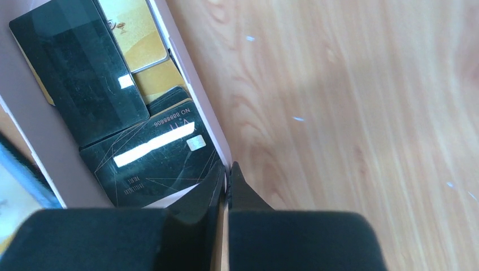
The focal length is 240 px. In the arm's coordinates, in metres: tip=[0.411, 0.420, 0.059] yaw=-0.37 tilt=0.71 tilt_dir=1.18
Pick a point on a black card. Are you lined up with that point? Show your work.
Black card: pixel (62, 34)
Where the gripper would land, going straight down: (228, 154)
Error right in the image: about -0.099 m
Error up in the image: about 0.079 m
Image right, in the arm's axes = (cos(yaw), sin(yaw)) = (cos(-0.37), sin(-0.37)) = (0.932, -0.362)
Image up, in the arm's axes = (-sin(yaw), cos(yaw)) = (0.362, 0.932)
Move = error right * image right + error up * image up = -0.099 * (0.932, -0.362) + 0.079 * (0.362, 0.932) = (-0.064, 0.109) m
Target = tip + move = (0.411, 0.420) + (-0.064, 0.109) = (0.347, 0.529) m
Distance to move = sqrt((-0.064)^2 + 0.109^2) = 0.126 m
Lined up (within 0.02 m)? 0.126 >= 0.02, so no
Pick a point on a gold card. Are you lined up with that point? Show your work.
Gold card: pixel (132, 25)
Where the gripper would land, going straight down: (228, 154)
Error right in the image: about -0.056 m
Error up in the image: about 0.084 m
Image right, in the arm's axes = (cos(yaw), sin(yaw)) = (cos(-0.37), sin(-0.37)) = (0.932, -0.362)
Image up, in the arm's axes = (-sin(yaw), cos(yaw)) = (0.362, 0.932)
Move = error right * image right + error up * image up = -0.056 * (0.932, -0.362) + 0.084 * (0.362, 0.932) = (-0.022, 0.099) m
Target = tip + move = (0.411, 0.420) + (-0.022, 0.099) = (0.389, 0.519) m
Distance to move = sqrt((-0.022)^2 + 0.099^2) = 0.101 m
Lined up (within 0.02 m)? 0.101 >= 0.02, so no
